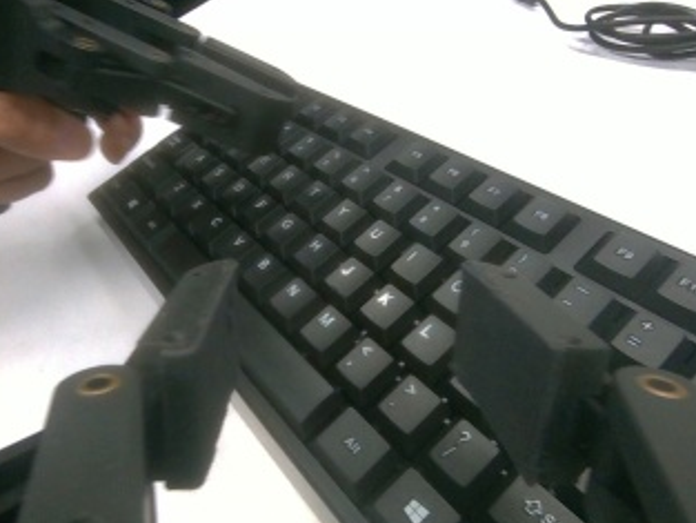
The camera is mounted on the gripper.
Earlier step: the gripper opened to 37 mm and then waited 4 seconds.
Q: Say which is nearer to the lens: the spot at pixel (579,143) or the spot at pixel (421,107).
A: spot at pixel (579,143)
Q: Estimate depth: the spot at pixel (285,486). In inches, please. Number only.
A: 5.9
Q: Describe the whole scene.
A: A black keyboard lies at an angle on a white table, with dark gripper fingers in the foreground. At the upper left, a hand is beside a dark mechanical part that reaches over the keys. A coiled black cable sits at the upper right.
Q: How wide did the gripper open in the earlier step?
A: The gripper opened to 37 mm.
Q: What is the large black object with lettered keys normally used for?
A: Typing on a computer
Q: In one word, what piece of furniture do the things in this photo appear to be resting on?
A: Table
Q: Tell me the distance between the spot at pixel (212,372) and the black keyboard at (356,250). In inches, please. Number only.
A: 4.4
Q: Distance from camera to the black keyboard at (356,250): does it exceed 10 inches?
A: no
